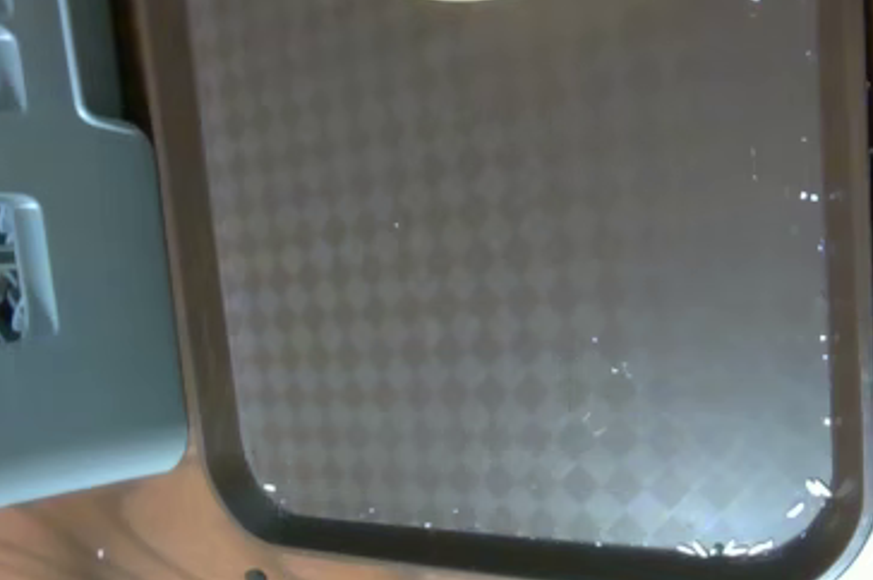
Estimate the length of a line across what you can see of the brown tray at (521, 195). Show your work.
Real size ≈ 21.6 cm
Edge pixels: (497, 1), (497, 574)
Size in the image = 574 - 1 = 573 px
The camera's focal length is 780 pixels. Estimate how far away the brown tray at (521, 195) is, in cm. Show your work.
Distance from the camera = focal length * real size / size in the image = 780 * 21.6 / 573 = 29.4 cm
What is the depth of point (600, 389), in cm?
28.1
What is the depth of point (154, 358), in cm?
38.1
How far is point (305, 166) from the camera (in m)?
0.330
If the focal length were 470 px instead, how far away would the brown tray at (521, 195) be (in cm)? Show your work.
Distance from the camera = focal length * real size / size in the image = 470 * 21.6 / 573 = 17.7 cm
